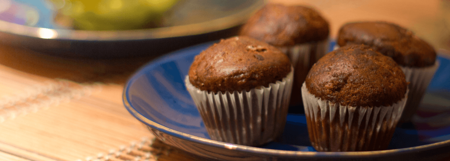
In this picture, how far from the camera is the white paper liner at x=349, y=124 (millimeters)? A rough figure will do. 238
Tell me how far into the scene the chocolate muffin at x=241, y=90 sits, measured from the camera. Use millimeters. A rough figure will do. 247
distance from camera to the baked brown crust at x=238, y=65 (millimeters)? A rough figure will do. 246
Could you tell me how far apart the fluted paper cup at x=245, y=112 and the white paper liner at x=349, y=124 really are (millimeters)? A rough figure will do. 62
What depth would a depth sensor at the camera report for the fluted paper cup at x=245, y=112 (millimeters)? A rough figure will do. 260
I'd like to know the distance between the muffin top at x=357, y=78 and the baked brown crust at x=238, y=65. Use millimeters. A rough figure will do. 67
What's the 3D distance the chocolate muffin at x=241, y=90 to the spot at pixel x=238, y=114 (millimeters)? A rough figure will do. 21
